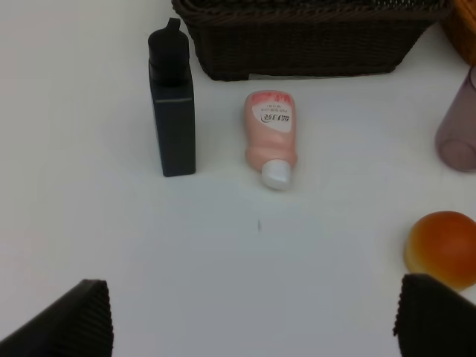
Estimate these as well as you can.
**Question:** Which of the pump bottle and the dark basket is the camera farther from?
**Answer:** The dark basket lies farther out.

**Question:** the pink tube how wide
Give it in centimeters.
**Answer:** That'd be about 4.8 centimetres.

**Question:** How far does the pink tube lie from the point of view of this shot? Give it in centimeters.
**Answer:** I'd estimate 44.7 centimetres.

